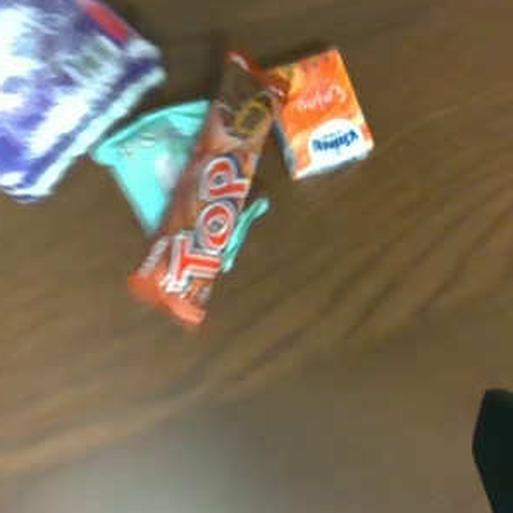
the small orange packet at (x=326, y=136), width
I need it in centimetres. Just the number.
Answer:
5.3
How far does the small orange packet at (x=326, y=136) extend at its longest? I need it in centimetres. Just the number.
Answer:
7.6
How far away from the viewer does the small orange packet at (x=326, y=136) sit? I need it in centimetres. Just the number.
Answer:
36.0
